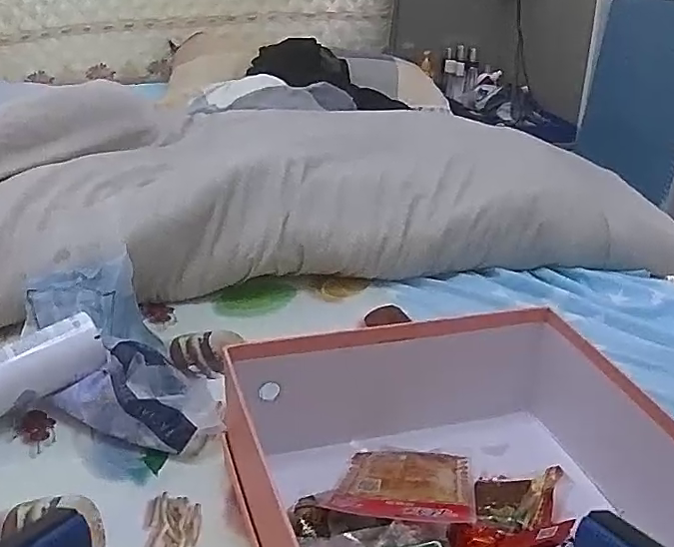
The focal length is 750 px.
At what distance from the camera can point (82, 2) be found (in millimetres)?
1812

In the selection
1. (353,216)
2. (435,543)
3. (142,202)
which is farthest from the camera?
(353,216)

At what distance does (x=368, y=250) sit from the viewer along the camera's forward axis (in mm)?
918

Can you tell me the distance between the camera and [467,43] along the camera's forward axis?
2.241m

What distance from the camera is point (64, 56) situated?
6.050ft

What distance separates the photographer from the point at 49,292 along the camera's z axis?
0.750 m

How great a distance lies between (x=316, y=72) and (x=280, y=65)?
0.300ft

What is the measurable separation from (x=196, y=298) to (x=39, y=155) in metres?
0.291

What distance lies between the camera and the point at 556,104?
2.087 m

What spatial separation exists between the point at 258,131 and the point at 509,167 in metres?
0.372

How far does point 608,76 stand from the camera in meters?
1.880

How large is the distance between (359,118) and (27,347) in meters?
0.752

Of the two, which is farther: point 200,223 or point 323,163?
point 323,163

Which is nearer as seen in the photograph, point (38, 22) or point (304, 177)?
point (304, 177)

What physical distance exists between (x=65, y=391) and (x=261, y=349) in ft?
0.663

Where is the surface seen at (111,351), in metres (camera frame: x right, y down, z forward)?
(-0.212, 0.071, 0.679)

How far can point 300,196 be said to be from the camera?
36.14 inches

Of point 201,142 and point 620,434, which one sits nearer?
point 620,434

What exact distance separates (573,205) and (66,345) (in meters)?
0.680

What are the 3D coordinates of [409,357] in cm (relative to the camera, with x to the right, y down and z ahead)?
(6.3, 7.2, 64.3)

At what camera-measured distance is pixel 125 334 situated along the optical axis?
71.6 cm

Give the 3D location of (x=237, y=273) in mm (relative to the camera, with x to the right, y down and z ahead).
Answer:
(-119, 0, 888)

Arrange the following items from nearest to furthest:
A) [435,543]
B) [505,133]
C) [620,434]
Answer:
[435,543], [620,434], [505,133]
